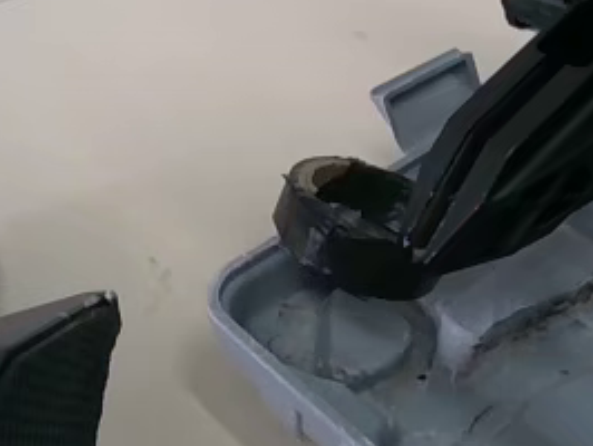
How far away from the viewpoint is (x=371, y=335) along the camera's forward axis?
0.224 m

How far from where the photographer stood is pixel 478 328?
8.55 inches

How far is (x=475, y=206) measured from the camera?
0.600 ft

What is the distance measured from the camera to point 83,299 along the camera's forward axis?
0.099 meters

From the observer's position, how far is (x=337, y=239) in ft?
0.662

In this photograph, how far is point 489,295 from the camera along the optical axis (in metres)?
0.226

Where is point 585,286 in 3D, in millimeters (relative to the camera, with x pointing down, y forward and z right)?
(17, 233, 78)

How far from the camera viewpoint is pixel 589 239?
9.77 inches

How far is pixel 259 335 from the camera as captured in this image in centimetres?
22.7

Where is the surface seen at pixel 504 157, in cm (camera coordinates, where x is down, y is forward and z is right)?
(-1.4, 18.2, 4.4)

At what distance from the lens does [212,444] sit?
0.215 m
